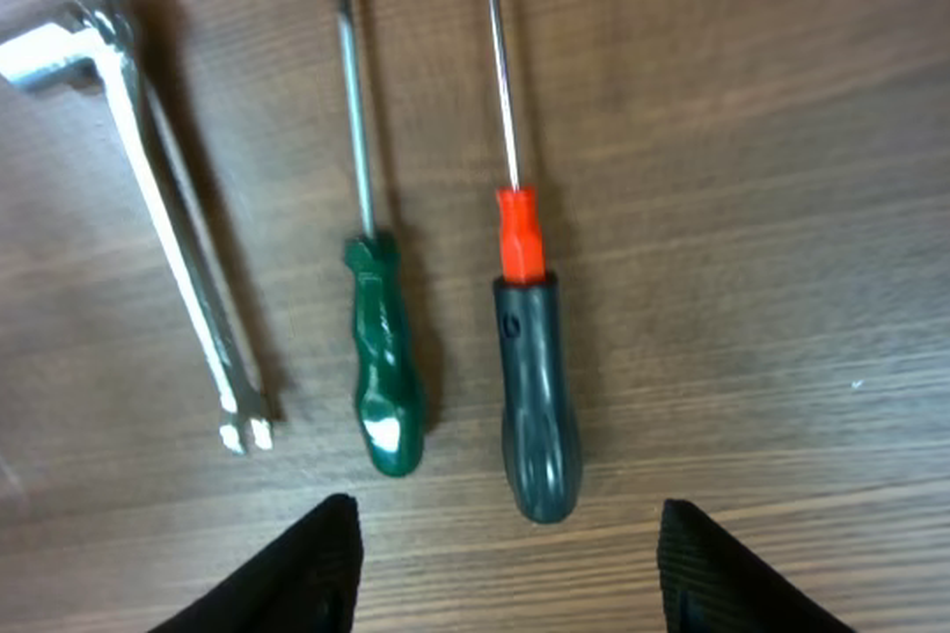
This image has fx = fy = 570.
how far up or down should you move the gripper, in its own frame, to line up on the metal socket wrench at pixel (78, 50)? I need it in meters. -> The up/down offset of the metal socket wrench at pixel (78, 50) from the tool axis, in the end effector's frame, is 0.073 m up.
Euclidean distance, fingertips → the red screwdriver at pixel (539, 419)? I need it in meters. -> About 0.059 m from the red screwdriver at pixel (539, 419).
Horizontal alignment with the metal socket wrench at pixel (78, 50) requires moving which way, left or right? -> left
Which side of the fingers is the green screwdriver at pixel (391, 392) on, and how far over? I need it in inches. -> 1.3 in to the left or so.
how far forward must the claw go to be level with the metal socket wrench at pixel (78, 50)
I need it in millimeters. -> Roughly 79 mm ahead of the tips.
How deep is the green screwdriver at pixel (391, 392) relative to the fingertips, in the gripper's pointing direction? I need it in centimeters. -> 6.3 cm ahead.
